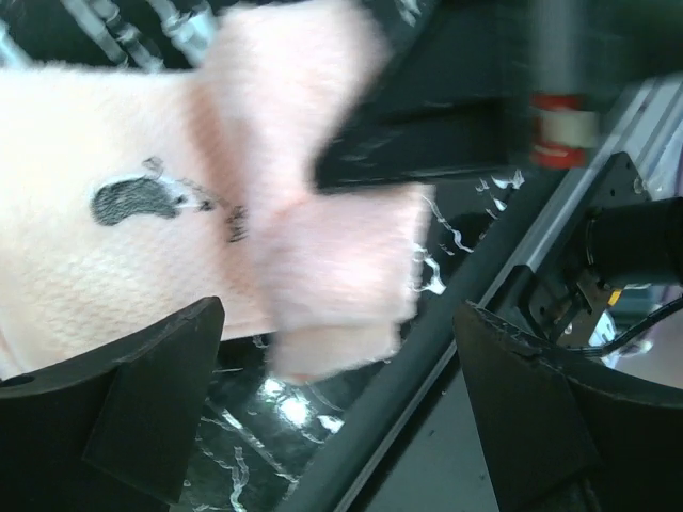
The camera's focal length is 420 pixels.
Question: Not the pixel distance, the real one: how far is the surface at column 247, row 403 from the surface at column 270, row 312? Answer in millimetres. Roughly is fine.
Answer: 72 millimetres

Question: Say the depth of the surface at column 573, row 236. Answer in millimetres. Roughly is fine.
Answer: 317 millimetres

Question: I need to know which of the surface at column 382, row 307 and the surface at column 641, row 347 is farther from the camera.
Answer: the surface at column 641, row 347

